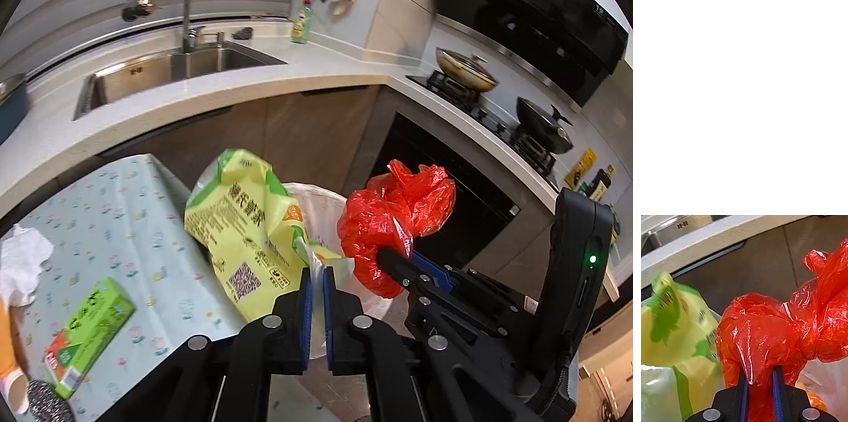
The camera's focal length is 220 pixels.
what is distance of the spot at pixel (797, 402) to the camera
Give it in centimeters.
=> 8.6
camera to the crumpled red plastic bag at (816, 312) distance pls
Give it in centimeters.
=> 12.1
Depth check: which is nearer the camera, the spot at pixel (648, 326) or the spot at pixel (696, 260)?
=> spot at pixel (648, 326)
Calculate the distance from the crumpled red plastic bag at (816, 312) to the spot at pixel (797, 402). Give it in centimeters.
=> 5.5
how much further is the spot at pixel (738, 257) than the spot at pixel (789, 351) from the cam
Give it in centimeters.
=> 42.7
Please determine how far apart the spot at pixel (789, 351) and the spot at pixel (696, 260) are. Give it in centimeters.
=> 44.2
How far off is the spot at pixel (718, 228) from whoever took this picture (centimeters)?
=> 50.1
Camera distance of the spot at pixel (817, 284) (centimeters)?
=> 12.7
